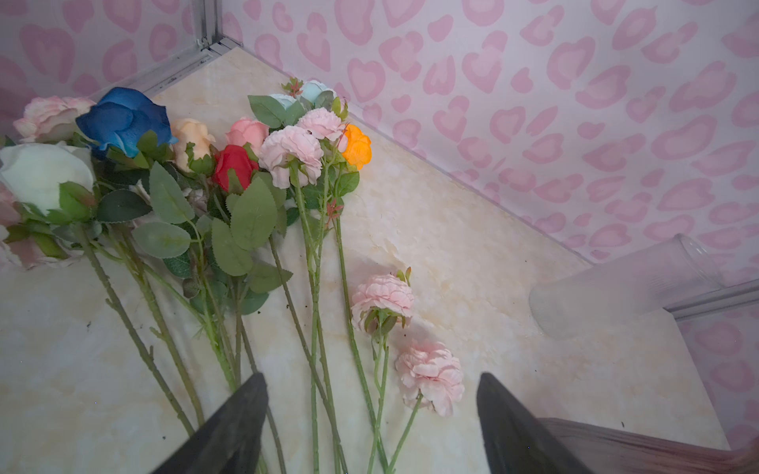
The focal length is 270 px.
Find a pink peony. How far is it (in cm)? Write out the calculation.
Location: (428, 367)
Endpoints: (395, 364), (463, 386)
Size in the image = sqrt((463 - 395)^2 + (386 - 364)^2) = 71 px
Physical size ≈ 7.5 cm
Distance from the camera = focal length * physical size / size in the image = 270 * 7.5 / 71 = 28.5 cm
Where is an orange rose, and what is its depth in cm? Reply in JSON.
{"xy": [357, 153], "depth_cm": 41.0}
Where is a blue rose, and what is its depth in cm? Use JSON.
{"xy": [125, 114], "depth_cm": 22.5}
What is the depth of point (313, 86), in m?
0.410
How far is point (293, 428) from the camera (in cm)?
24.5
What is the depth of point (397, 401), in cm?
29.5
